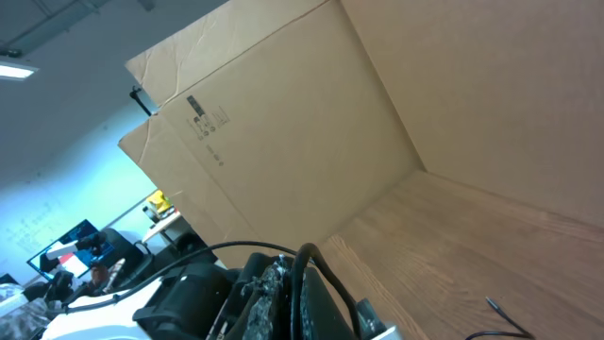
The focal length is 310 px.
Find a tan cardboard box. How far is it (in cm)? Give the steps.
Location: (274, 147)
Edge pixels: (198, 22), (326, 235)
Apparent size = √((326 - 198)² + (235 - 22)²) = 249 px
True size ≈ 79.3 cm
Distance = focal length × true size / apparent size = 310 × 79.3 / 249 = 98.7 cm
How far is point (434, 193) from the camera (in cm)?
94.4
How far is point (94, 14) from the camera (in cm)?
300.1
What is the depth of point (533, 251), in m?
0.605
